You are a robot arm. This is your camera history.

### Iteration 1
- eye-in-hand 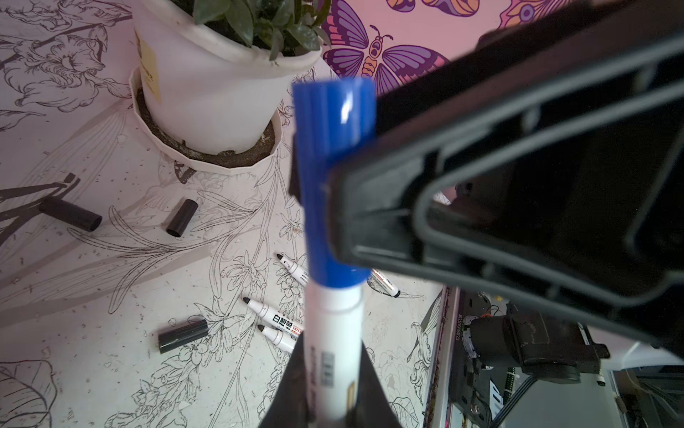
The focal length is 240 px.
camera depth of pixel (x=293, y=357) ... 6.6 centimetres
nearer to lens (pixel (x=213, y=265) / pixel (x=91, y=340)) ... Pixel (x=91, y=340)
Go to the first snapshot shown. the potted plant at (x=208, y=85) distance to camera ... 19.7 centimetres

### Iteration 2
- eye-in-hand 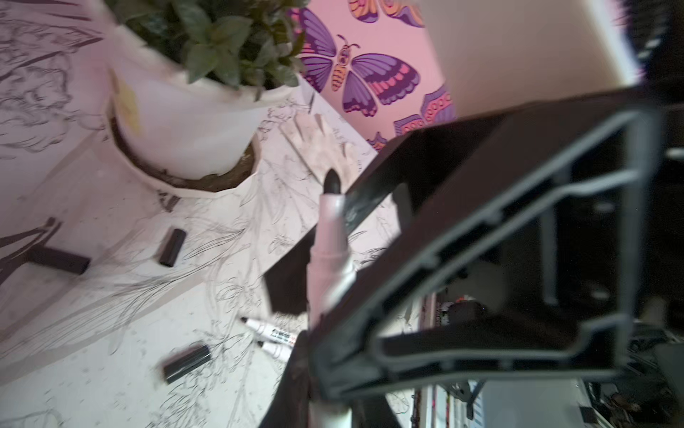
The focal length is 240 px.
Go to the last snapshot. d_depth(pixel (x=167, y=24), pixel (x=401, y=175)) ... 6.1 centimetres
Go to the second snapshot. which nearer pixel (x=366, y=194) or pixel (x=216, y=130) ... Pixel (x=366, y=194)
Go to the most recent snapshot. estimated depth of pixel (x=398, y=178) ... 9.3 centimetres
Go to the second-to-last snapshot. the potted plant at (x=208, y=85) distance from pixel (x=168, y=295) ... 17.0 centimetres
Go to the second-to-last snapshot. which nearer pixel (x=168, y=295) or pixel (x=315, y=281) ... Pixel (x=315, y=281)
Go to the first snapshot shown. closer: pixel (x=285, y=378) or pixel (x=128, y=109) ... Pixel (x=285, y=378)
